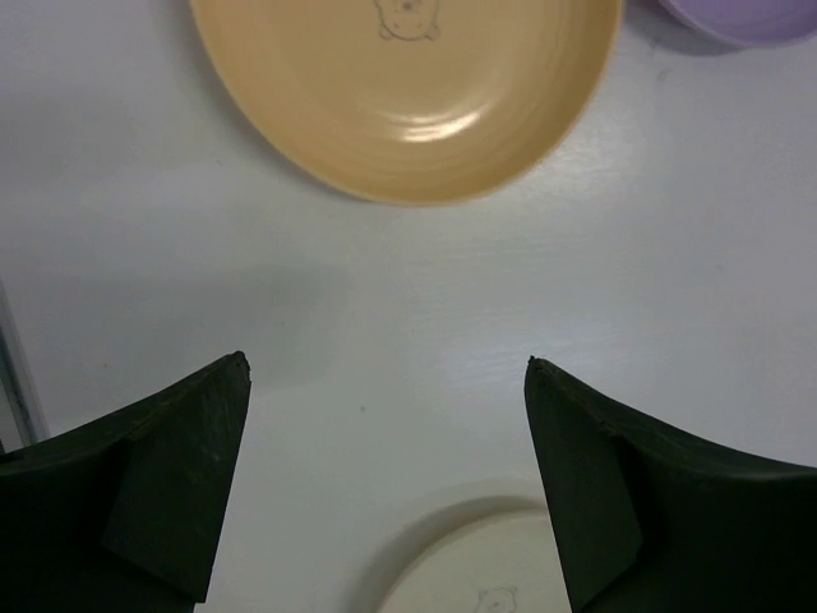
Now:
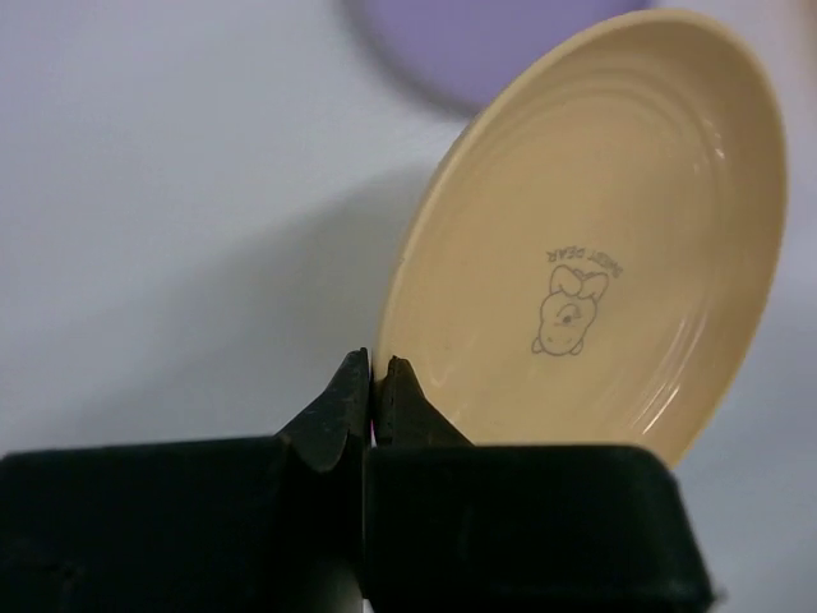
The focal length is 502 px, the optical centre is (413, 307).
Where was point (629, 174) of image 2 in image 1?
out of view
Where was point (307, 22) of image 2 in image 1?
out of view
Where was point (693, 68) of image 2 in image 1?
out of view
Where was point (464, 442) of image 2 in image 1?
on the gripper
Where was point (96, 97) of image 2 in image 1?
out of view
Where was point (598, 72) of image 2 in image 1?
out of view
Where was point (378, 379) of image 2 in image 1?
on the gripper
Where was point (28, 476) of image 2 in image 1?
on the gripper
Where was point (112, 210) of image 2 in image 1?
out of view
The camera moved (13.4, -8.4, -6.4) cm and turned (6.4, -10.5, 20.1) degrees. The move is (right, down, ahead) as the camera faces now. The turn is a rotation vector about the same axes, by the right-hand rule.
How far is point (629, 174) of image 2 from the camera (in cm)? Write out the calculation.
In image 1: out of view, so can't triangulate
Depth by eye ≈ 17.7 cm
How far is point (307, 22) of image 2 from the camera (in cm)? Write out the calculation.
In image 1: out of view, so can't triangulate
Depth by eye ≈ 31.4 cm
